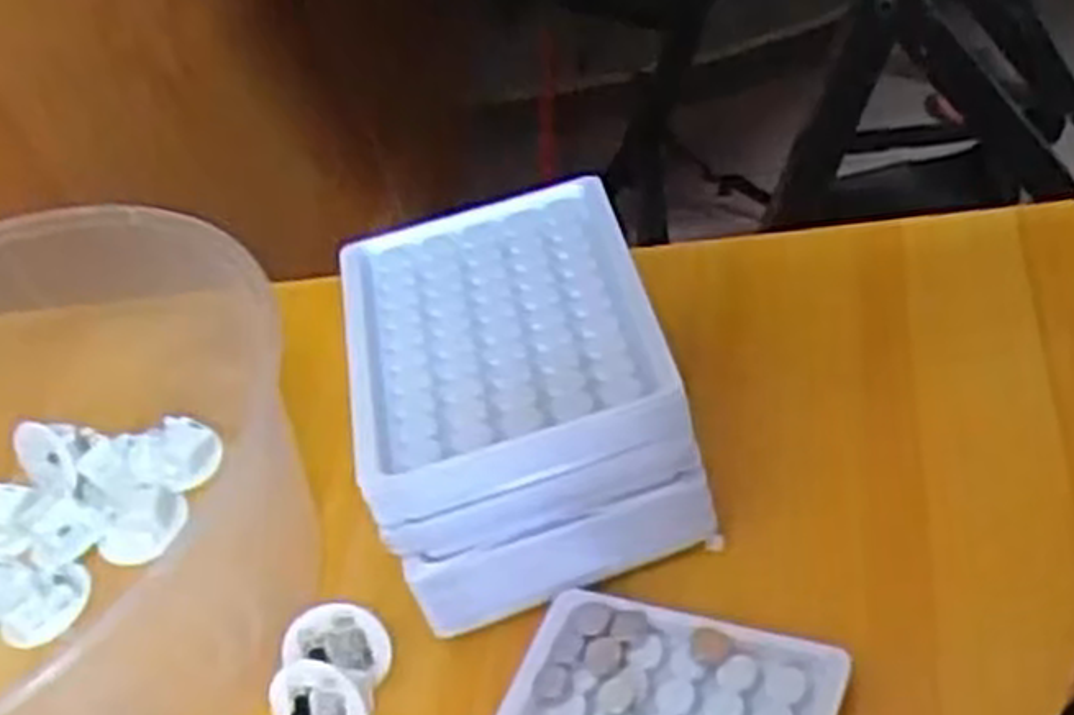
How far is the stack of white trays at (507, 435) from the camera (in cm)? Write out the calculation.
Endpoints: (447, 215), (571, 589)
True size: about 13.5 cm
Size in the image = sqrt((571 - 447)^2 + (589 - 215)^2) = 394 px
Focal length: about 1280 px
Depth = focal length * true size / size in the image = 1280 * 13.5 / 394 = 43.9 cm
